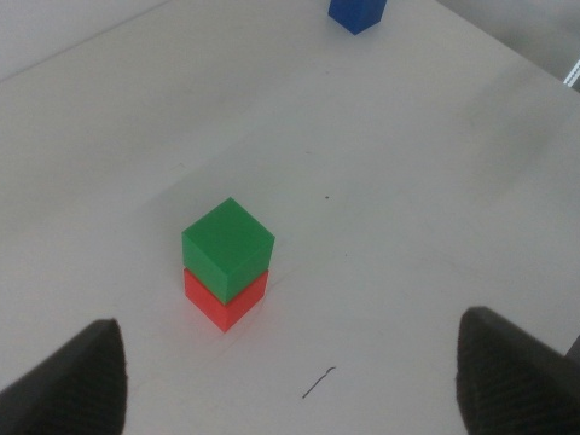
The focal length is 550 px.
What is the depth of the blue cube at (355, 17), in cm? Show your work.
Actual span ≈ 6.4 cm
Edge pixels: (332, 17), (381, 17)
Span in the image = 381 − 332 = 49 px
Depth = focal length × actual span / span in the image = 550 × 6.4 / 49 = 71.8 cm
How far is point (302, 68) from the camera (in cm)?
68.7
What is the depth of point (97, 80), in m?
0.654
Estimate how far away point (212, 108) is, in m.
0.641
